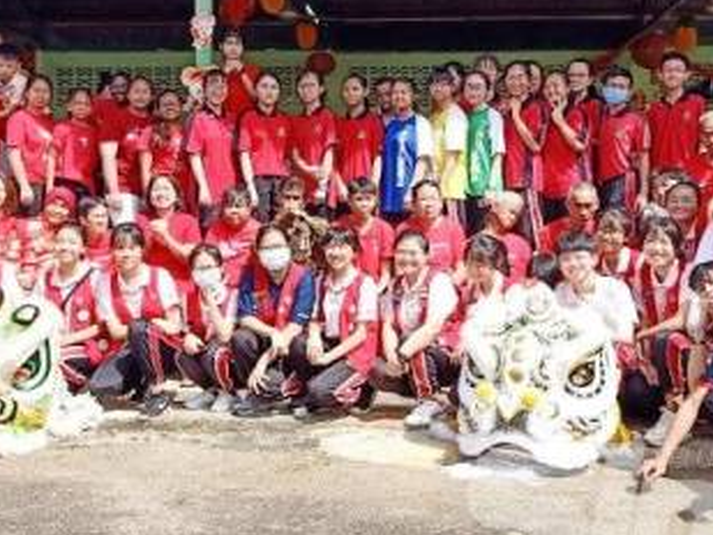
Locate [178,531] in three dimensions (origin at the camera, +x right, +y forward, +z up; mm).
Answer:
(-610, 3552, -903)

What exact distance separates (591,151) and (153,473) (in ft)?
12.3

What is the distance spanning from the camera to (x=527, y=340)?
4.43 meters

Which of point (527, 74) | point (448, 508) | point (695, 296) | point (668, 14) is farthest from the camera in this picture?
point (668, 14)

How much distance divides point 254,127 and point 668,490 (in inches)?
150

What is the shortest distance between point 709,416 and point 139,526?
2.26 m

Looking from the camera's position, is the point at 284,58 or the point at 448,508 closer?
the point at 448,508

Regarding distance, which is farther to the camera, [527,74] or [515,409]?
[527,74]

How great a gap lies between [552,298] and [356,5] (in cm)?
914

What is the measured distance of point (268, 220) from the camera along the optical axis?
6.82 m

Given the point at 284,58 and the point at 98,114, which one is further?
the point at 284,58

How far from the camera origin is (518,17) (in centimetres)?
1314

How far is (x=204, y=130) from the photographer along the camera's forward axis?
6.66 m

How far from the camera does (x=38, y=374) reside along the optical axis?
4.73m

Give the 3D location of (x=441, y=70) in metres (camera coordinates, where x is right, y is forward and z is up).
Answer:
(0.55, 6.58, 1.28)

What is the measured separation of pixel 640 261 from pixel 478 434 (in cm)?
144

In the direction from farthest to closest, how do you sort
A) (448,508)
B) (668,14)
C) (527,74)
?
(668,14) → (527,74) → (448,508)

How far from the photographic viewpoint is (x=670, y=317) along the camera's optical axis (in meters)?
5.11

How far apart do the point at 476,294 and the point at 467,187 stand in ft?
4.90

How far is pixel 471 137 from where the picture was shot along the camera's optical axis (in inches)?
256

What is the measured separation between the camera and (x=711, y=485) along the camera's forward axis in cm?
409

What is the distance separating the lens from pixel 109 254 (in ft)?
18.9

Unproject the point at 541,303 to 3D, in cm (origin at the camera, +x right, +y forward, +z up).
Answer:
(81, 451, -15)
